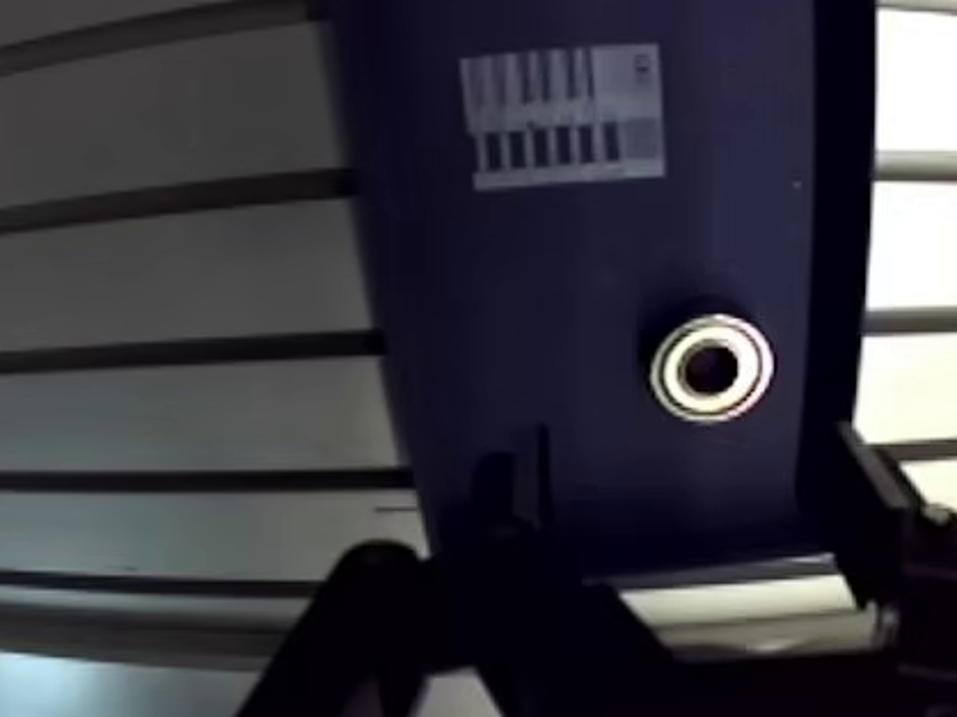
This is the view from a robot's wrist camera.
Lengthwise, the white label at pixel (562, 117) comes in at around 5 cm.
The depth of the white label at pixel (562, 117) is 22 cm.
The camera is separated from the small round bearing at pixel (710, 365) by 25 cm.
